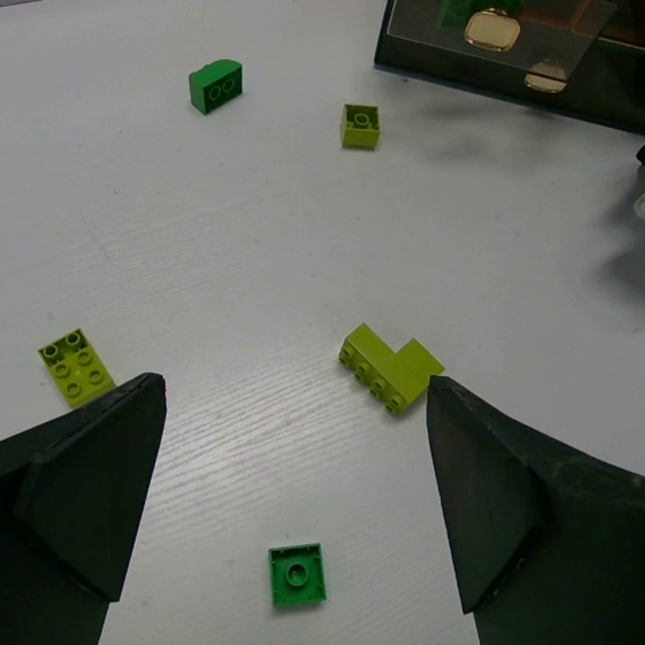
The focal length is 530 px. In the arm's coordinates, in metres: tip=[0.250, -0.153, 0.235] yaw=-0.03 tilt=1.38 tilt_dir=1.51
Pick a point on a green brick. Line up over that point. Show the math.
Green brick: at (217, 83)
Spot straight below the gripper: (260, 511)
Error right in the picture ≈ -0.058 m
Error up in the picture ≈ 0.357 m
Picture right, in the arm's axes = (cos(yaw), sin(yaw)) = (cos(-0.03), sin(-0.03)) = (1.000, -0.030)
Picture up, in the arm's axes = (-sin(yaw), cos(yaw)) = (0.030, 1.000)
Move = error right × picture right + error up × picture up = -0.058 × (1.000, -0.030) + 0.357 × (0.030, 1.000) = (-0.047, 0.359) m
New position = tip + move = (0.250, -0.153) + (-0.047, 0.359) = (0.203, 0.206) m
Length of the move = √((-0.047)² + 0.359²) = 0.362 m
Lined up before the move (within 0.02 m)? 0.362 ≥ 0.02, so no
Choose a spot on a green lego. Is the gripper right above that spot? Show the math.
Green lego: at (78, 372)
Spot straight below the gripper: (260, 511)
Error right in the picture ≈ -0.127 m
Error up in the picture ≈ 0.082 m
Picture right, in the arm's axes = (cos(yaw), sin(yaw)) = (cos(-0.03), sin(-0.03)) = (1.000, -0.030)
Picture up, in the arm's axes = (-sin(yaw), cos(yaw)) = (0.030, 1.000)
Move = error right × picture right + error up × picture up = -0.127 × (1.000, -0.030) + 0.082 × (0.030, 1.000) = (-0.125, 0.086) m
New position = tip + move = (0.250, -0.153) + (-0.125, 0.086) = (0.125, -0.067) m
Length of the move = √((-0.125)² + 0.086²) = 0.152 m
Lined up (within 0.02 m)? 0.152 ≥ 0.02, so no
